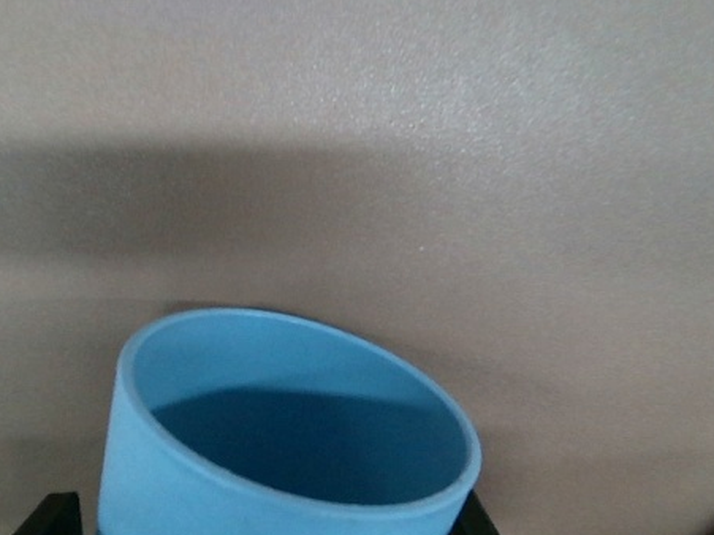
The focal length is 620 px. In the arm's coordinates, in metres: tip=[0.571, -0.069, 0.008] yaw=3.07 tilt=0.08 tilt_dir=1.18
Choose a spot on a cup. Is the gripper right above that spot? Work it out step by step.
Cup: at (292, 472)
Spot straight below the gripper: (266, 491)
Gap right in the image ≈ 0.008 m
Gap up in the image ≈ 0.007 m
Image right, in the arm's axes = (cos(yaw), sin(yaw)) = (cos(3.07), sin(3.07)) = (-0.997, 0.072)
Image up, in the arm's axes = (-sin(yaw), cos(yaw)) = (-0.072, -0.997)
Move = gap right × image right + gap up × image up = 0.008 × (-0.997, 0.072) + 0.007 × (-0.072, -0.997) = (-0.008, -0.006) m
Goal = tip + move = (0.571, -0.069) + (-0.008, -0.006) = (0.563, -0.075) m
Distance to move = √((-0.008)² + (-0.006)²) = 0.010 m
Lined up (within 0.02 m)? 0.010 < 0.02, so yes
